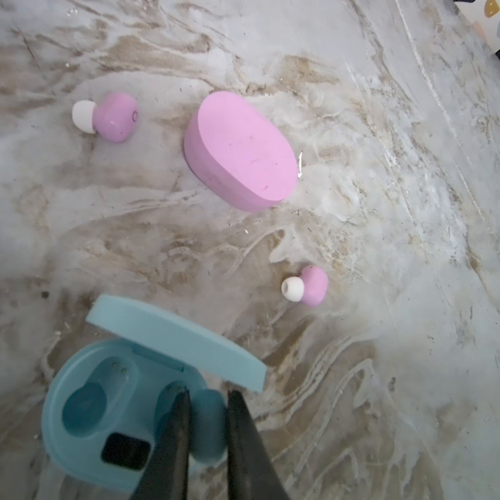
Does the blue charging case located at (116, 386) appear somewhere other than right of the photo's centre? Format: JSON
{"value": "yes"}
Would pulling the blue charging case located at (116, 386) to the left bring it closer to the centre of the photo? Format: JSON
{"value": "no"}
